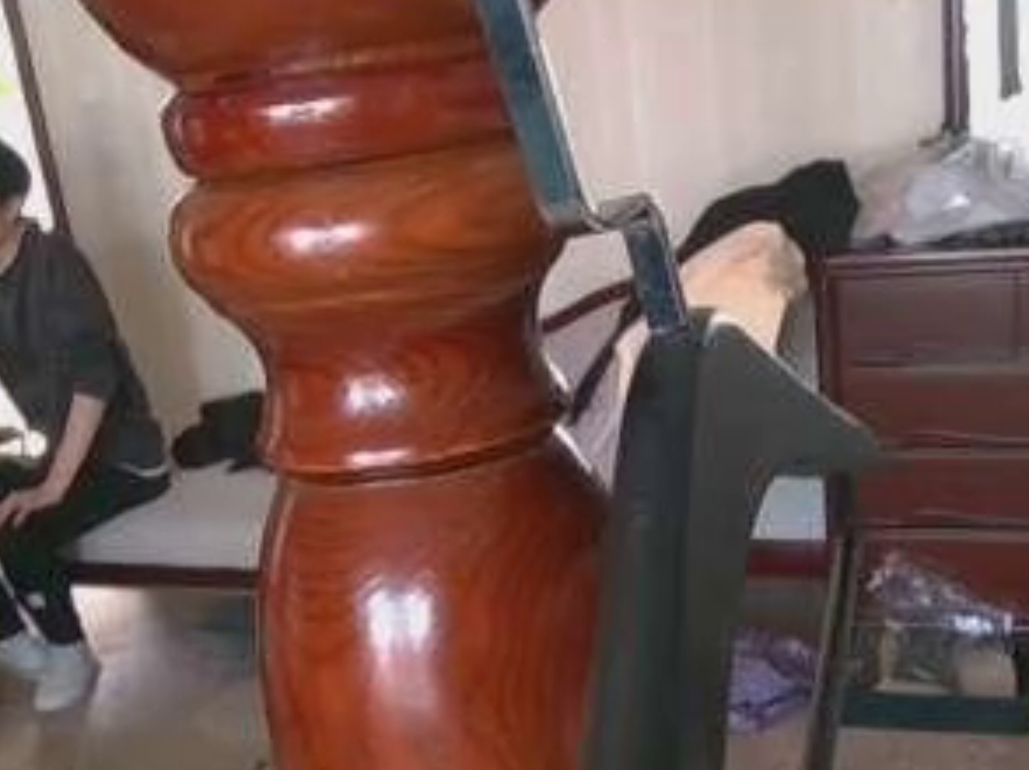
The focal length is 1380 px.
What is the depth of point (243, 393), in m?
3.829
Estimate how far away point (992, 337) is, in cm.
275.3
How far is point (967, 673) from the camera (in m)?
2.830
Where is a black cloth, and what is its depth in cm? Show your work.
Position in the image: (40, 323)
Opposite edges: (12, 397), (79, 251)
Size in pixels = √((79 − 12)² + (397 − 251)²) = 161 px
Real size ≈ 37.2 cm
Depth = focal length × real size / size in pixels = 1380 × 37.2 / 161 = 318.9 cm
